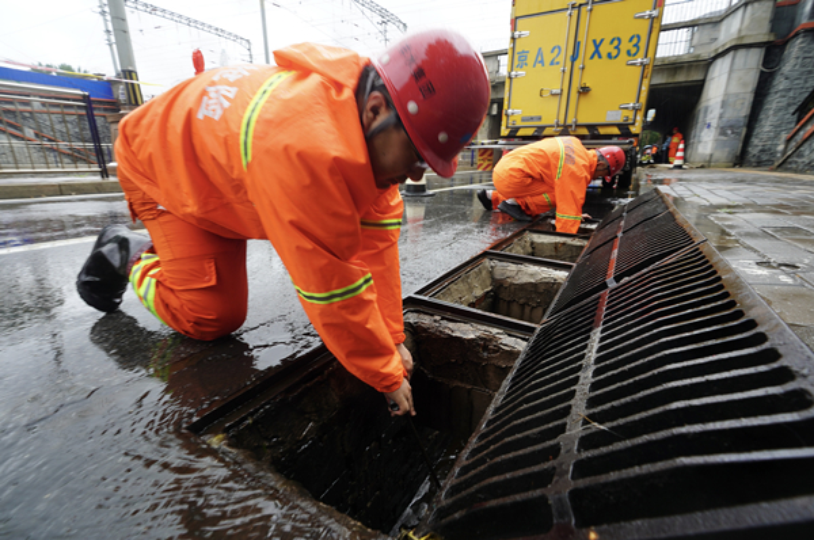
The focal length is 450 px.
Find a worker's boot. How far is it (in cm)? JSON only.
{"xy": [110, 266], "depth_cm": 126.1}
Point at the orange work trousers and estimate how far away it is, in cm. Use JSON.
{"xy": [189, 273], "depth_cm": 114.1}
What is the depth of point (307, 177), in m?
0.749
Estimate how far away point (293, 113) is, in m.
0.762
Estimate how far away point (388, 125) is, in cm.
82.5
